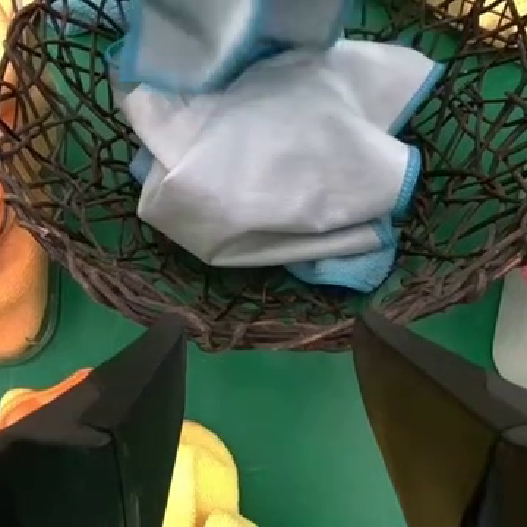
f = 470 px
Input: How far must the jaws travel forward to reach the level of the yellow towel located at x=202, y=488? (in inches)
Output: 2.8 inches in the pointing direction.
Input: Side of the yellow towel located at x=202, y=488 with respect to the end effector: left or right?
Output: Pretty sure it's left.
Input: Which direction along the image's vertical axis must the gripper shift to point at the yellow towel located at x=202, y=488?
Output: Down, in the image.
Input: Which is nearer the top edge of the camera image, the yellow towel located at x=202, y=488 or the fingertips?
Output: The fingertips are closer to the top edge than the yellow towel located at x=202, y=488.
